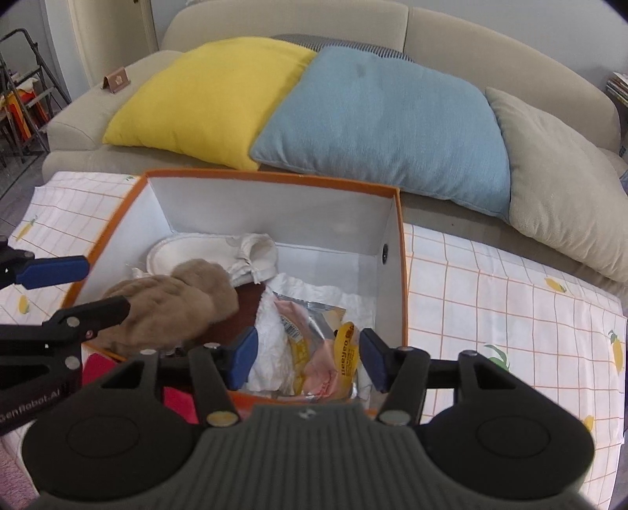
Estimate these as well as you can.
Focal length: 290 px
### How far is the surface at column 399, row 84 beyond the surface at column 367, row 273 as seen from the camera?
8.4 cm

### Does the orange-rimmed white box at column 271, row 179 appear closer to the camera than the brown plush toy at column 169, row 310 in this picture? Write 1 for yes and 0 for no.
0

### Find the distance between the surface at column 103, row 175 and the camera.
48.8 cm

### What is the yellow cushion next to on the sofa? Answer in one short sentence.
The yellow cushion is next to a blue cushion.

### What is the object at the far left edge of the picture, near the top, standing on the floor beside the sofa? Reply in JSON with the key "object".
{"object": "black folding metal frame, like a step ladder"}

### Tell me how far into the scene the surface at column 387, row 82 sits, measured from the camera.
44.4 cm

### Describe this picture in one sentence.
Black gripper jaws with blue tips reach toward an open orange-rimmed white box of soft items and a shiny packet, set on a checked cloth in front of a beige sofa with cushions.

